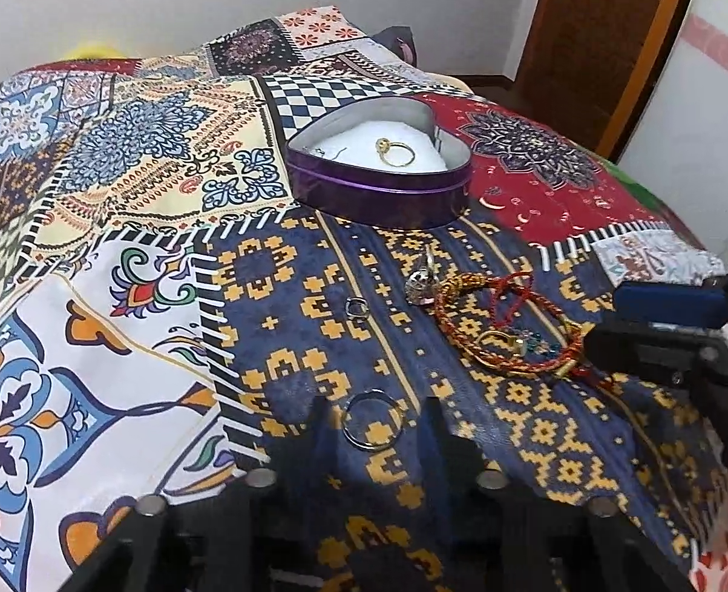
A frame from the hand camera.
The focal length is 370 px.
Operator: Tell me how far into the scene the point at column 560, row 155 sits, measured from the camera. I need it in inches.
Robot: 9.7
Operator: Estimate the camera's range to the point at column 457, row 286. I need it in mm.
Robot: 164
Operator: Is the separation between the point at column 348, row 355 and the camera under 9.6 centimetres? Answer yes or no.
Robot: No.
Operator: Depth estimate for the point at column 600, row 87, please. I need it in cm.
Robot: 129.6
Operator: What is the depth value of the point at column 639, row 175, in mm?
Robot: 880
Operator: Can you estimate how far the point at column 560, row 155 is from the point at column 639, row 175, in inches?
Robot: 38.7
